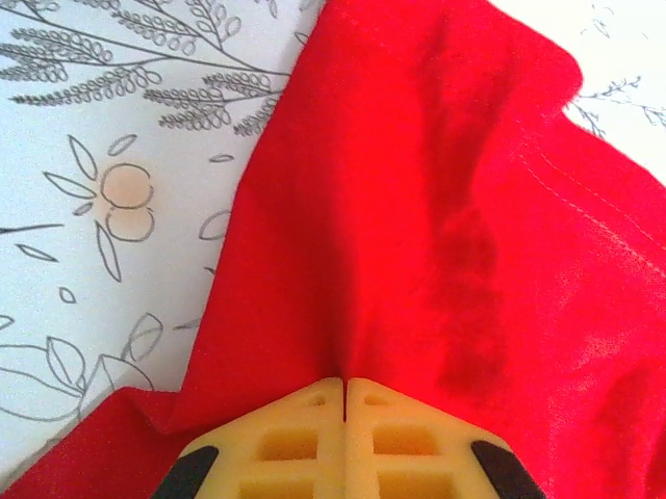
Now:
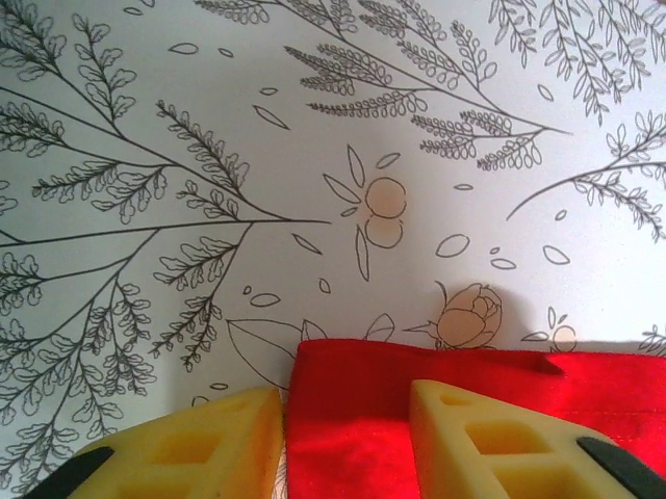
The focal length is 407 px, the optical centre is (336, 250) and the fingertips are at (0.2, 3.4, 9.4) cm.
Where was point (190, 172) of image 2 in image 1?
out of view
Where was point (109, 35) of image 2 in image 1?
out of view
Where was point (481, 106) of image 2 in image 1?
[228, 67]
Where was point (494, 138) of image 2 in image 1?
[251, 99]
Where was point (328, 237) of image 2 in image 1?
[62, 241]
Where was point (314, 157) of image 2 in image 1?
[29, 155]
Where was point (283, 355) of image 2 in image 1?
[28, 381]
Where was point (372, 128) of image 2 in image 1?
[96, 112]
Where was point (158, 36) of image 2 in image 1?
out of view
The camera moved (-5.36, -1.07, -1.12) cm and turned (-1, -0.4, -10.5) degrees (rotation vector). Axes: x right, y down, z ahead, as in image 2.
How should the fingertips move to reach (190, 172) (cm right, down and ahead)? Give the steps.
Same point in image 1: out of view, so can't triangulate
Depth by eye ≈ 8.9 cm
Right of the camera = (x - centre x) · depth / focal length = (190 - 336) · 8.9 / 407 = -3.2 cm
Down from the camera = (y - centre y) · depth / focal length = (172 - 250) · 8.9 / 407 = -1.7 cm
From the fingertips = (right, down, depth) - fingertips = (-3.2, -1.7, 8.9) - (0.2, 3.4, 9.4) = (-3.4, -5.1, -0.5) cm
Between the fingers? no
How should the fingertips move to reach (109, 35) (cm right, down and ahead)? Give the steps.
Same point in image 1: out of view, so can't triangulate
Depth by eye ≈ 8.6 cm
Right of the camera = (x - centre x) · depth / focal length = (109 - 336) · 8.6 / 407 = -4.8 cm
Down from the camera = (y - centre y) · depth / focal length = (35 - 250) · 8.6 / 407 = -4.5 cm
From the fingertips = (right, down, depth) - fingertips = (-4.8, -4.5, 8.6) - (0.2, 3.4, 9.4) = (-5.0, -7.9, -0.8) cm
Between the fingers? no
